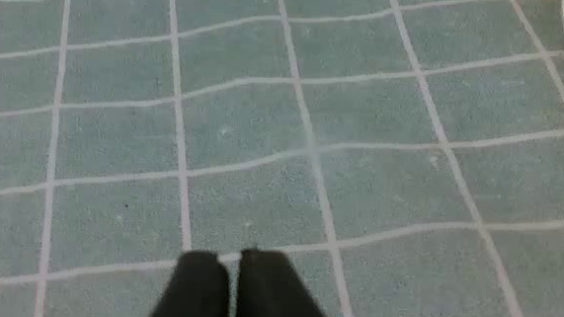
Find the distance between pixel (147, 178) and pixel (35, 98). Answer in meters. 0.063
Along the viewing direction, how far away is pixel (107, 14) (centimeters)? 37.3
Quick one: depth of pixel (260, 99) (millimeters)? 337
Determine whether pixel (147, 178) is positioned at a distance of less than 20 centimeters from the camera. No.
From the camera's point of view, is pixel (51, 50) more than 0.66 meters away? No.
